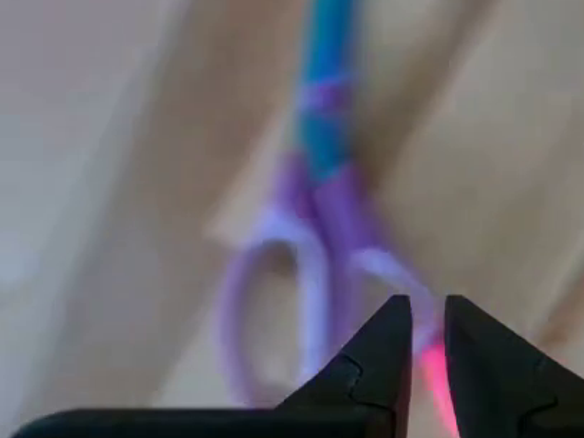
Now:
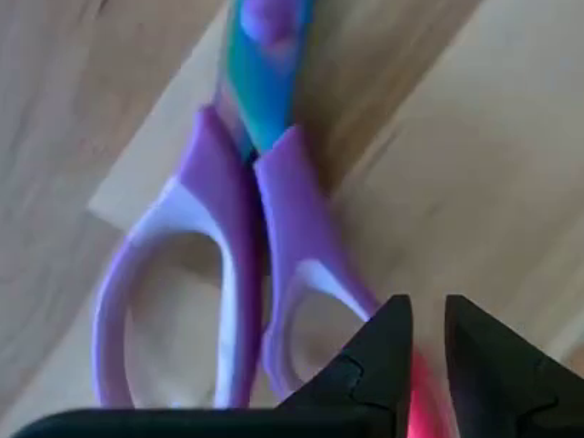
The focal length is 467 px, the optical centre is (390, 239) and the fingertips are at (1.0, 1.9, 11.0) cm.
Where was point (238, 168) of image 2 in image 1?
[308, 193]
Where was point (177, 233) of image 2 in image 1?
[271, 244]
